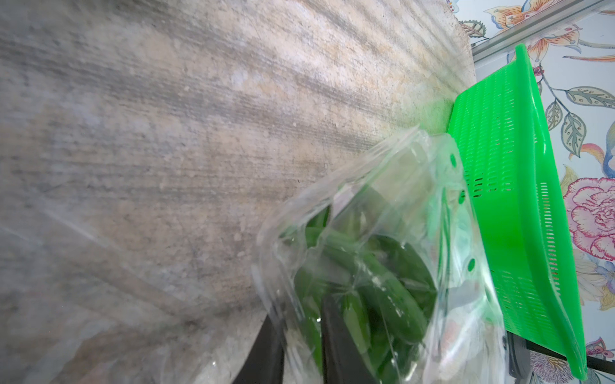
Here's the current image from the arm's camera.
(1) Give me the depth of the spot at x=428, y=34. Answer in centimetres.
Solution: around 35.6 centimetres
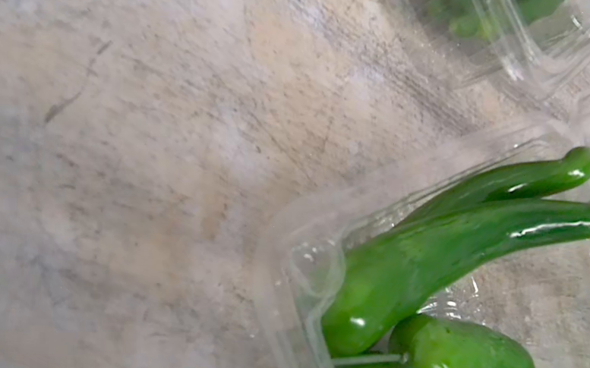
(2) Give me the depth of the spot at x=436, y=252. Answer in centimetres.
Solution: around 13.0 centimetres
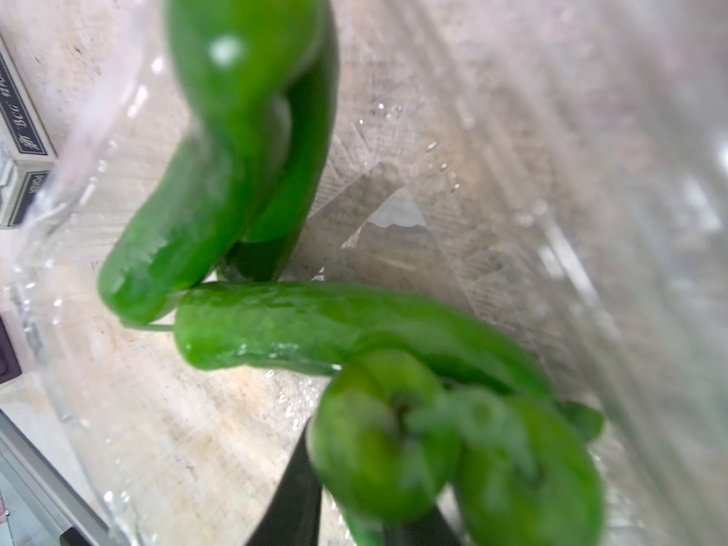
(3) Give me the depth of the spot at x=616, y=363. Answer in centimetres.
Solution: around 7.7 centimetres
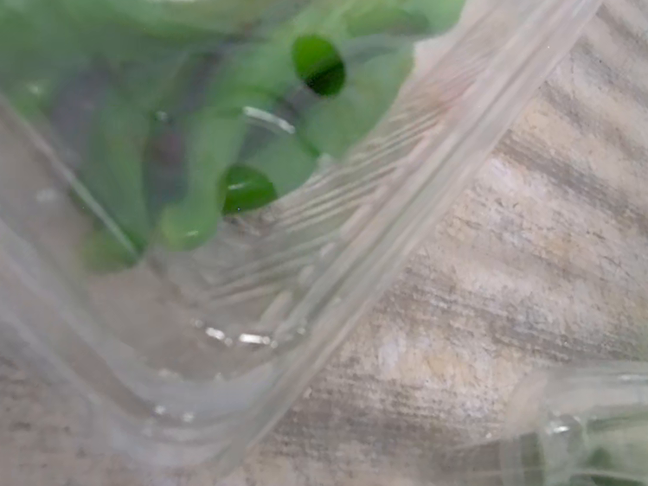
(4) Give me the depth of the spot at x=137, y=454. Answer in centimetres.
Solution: around 11.9 centimetres
